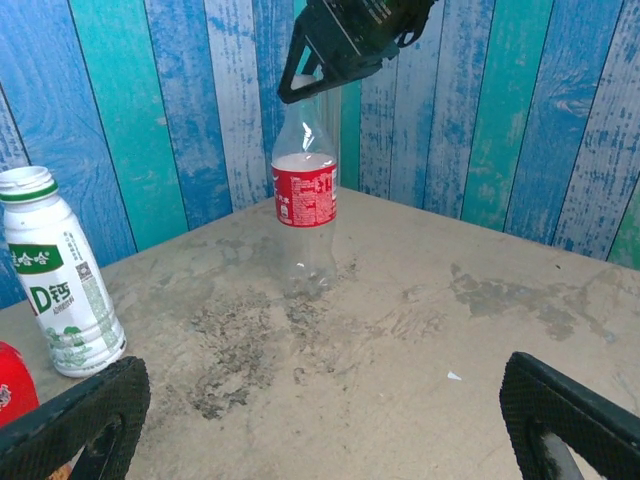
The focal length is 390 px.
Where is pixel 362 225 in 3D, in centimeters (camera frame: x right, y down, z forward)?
(7.0, -2.6, 67.2)

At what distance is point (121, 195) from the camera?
0.57 meters

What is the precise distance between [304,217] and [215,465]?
0.24 metres

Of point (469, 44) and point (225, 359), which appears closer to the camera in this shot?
point (225, 359)

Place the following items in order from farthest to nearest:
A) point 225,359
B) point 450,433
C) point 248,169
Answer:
point 248,169
point 225,359
point 450,433

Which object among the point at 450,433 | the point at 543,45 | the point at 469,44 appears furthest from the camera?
the point at 469,44

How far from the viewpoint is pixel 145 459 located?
1.006 feet

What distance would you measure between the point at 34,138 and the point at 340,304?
424mm

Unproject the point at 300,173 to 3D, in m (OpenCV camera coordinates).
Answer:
(-0.022, -0.069, 0.402)

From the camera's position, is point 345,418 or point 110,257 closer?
point 345,418

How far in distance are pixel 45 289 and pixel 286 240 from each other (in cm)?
23.8

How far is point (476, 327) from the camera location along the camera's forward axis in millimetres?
441

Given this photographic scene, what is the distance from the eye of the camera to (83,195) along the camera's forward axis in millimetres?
530

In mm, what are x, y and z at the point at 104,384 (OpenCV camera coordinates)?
(-44, 29, 78)

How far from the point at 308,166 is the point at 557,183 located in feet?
1.47

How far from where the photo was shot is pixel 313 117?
0.40 metres

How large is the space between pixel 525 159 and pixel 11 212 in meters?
0.68

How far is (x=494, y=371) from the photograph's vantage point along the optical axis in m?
0.38

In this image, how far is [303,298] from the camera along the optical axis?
493mm

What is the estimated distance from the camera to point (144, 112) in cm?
56.4

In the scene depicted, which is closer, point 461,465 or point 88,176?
point 461,465

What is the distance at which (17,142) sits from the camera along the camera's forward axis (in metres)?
0.46

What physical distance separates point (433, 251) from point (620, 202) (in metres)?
0.29
